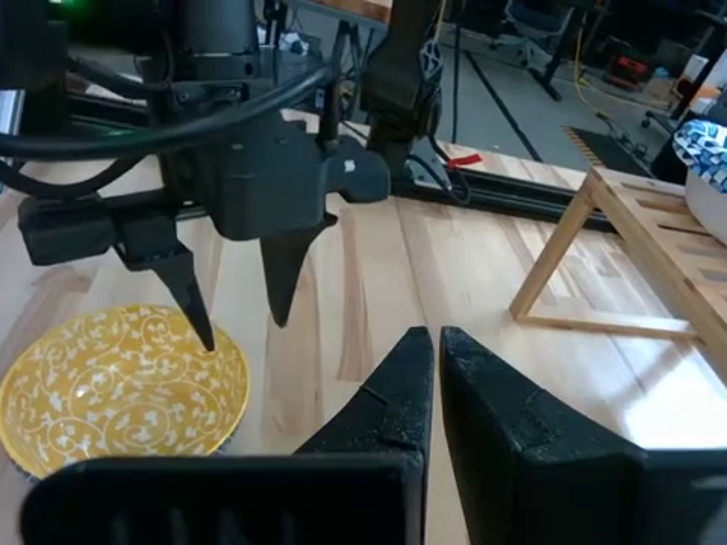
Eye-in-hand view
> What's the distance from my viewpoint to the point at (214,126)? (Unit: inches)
around 7.3 inches
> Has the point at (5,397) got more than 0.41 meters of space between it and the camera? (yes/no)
no
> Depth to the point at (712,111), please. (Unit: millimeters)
around 3267 millimeters
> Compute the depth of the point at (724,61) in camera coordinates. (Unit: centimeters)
around 340.5 centimeters
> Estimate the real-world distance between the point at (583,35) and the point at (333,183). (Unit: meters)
around 4.656 meters
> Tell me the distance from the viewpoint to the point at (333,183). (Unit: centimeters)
around 27.5 centimeters
